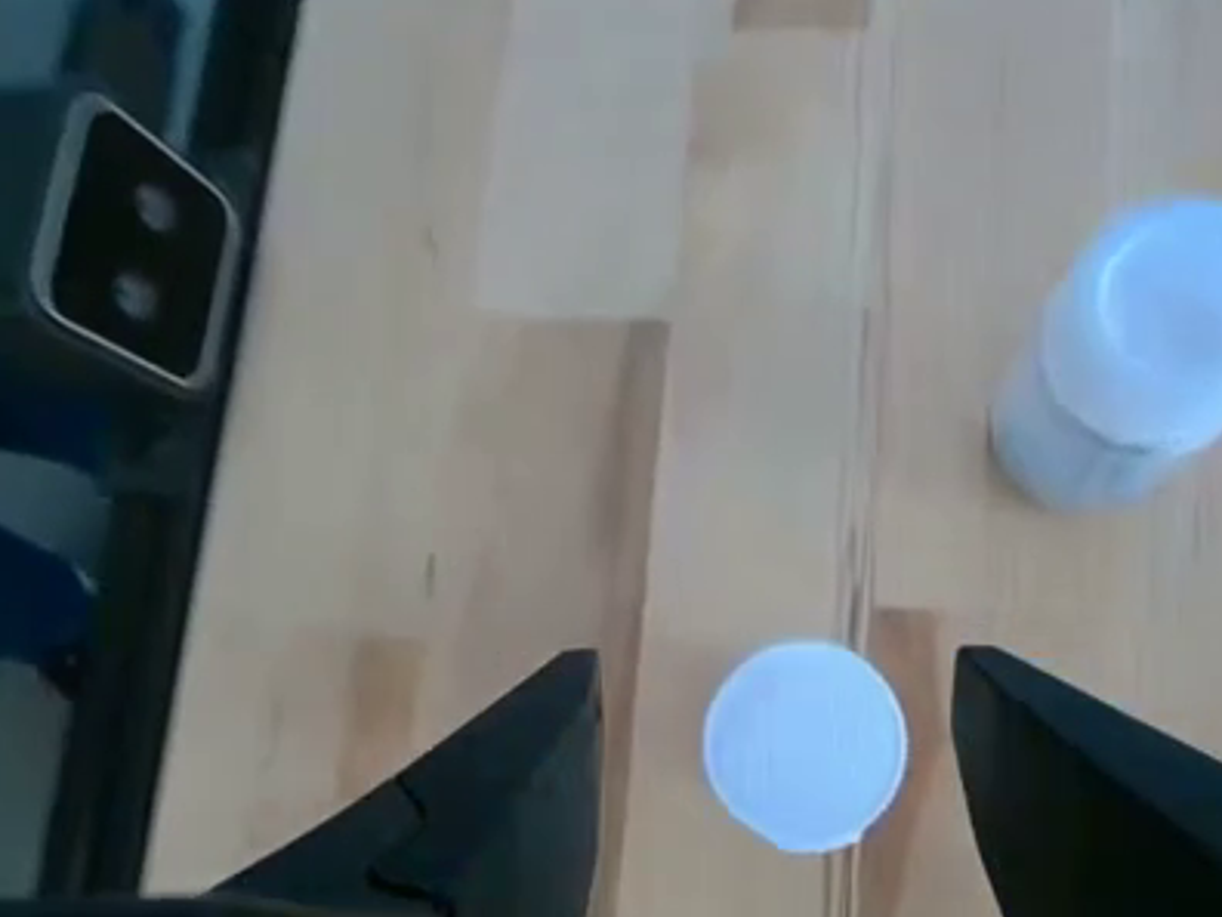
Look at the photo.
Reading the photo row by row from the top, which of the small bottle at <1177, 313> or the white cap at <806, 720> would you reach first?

the small bottle

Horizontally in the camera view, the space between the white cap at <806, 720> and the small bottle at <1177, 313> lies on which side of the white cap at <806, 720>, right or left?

right

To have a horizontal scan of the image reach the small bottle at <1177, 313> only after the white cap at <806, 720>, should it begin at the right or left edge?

left

